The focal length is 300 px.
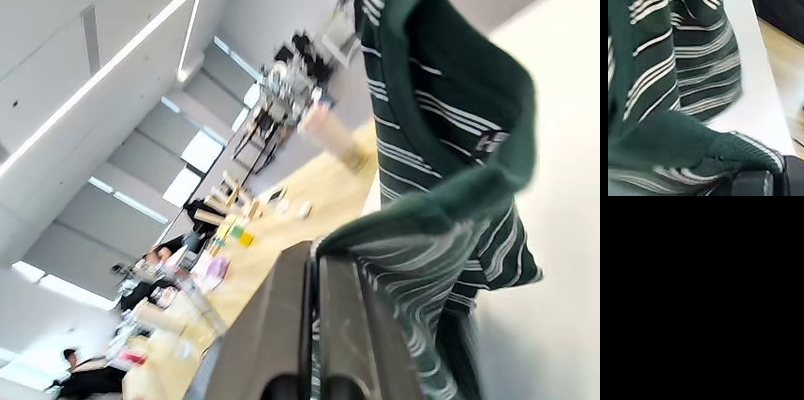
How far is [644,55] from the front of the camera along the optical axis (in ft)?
0.57

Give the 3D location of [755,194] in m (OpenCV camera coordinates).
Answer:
(0.011, 0.022, 0.068)

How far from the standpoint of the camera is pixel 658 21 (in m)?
0.18

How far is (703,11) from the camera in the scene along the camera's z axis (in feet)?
0.70

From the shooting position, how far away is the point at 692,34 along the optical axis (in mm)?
218

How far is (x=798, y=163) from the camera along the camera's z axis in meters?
0.08

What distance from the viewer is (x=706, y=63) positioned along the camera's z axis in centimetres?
22.8

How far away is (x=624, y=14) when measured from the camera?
0.17m

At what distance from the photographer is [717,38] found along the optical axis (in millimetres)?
224

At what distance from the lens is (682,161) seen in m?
0.09
